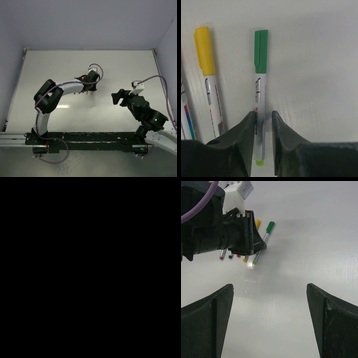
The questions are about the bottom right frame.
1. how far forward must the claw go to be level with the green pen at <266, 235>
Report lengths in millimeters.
around 270 millimetres
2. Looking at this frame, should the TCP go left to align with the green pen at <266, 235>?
yes
